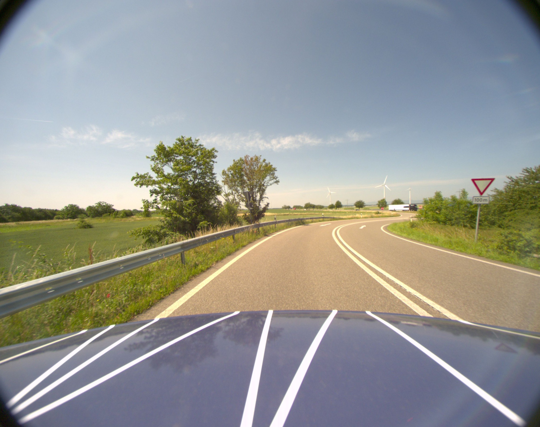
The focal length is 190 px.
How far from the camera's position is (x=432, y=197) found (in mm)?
26128

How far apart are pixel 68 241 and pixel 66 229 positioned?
25.3 meters

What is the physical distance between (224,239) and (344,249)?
18.0 feet

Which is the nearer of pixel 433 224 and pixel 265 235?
pixel 265 235

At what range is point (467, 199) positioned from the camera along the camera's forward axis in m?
23.3

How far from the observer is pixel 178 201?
10884 millimetres

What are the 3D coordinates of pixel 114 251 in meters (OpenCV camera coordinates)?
(-18.37, 4.13, 22.19)

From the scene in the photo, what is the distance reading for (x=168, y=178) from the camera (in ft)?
37.6

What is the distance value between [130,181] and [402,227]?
933 inches

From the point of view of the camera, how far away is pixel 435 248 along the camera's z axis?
907 cm

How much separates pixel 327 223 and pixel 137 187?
22424 millimetres

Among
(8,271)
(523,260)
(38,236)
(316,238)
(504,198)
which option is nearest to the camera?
(523,260)

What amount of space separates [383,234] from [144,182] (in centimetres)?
1635

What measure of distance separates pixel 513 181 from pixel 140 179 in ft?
143

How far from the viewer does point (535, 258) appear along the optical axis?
573 cm

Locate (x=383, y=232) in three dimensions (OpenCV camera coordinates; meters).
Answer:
(9.58, 1.47, 16.10)

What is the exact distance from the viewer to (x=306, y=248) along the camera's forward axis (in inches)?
348

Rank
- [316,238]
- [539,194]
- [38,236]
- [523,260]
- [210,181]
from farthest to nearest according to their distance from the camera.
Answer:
[38,236]
[539,194]
[210,181]
[316,238]
[523,260]

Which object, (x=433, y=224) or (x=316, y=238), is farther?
(x=433, y=224)

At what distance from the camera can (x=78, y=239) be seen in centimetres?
3325

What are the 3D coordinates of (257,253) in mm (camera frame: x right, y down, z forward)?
(-569, 1542, 7784)

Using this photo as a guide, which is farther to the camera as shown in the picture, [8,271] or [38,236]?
[38,236]

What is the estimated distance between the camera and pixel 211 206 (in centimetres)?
1348
